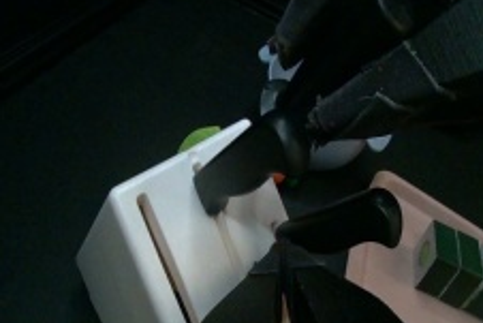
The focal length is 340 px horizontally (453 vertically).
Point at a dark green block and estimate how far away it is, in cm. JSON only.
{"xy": [437, 259], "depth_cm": 28.9}
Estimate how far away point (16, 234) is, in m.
0.25
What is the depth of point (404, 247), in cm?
34.0
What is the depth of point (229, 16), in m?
0.50
